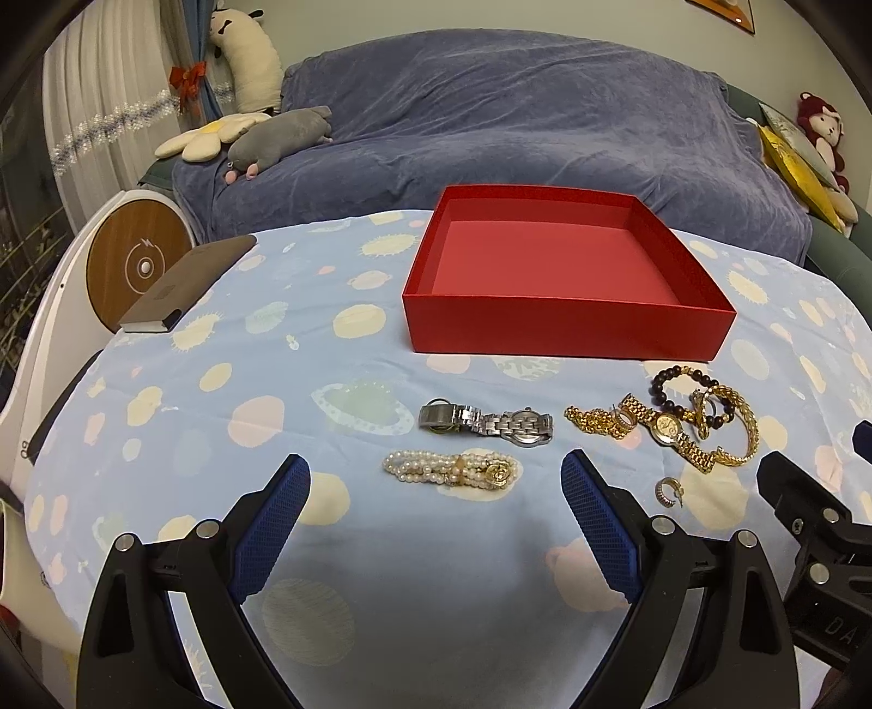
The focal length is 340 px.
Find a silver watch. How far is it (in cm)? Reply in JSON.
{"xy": [488, 423], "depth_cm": 18.9}
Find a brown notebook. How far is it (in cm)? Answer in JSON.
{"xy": [188, 283], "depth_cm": 34.8}
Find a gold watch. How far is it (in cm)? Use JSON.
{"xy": [672, 433], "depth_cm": 16.5}
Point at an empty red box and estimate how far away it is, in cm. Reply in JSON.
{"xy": [561, 327], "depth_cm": 20.6}
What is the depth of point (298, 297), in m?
0.310
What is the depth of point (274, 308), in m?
0.303
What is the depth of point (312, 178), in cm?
80.7
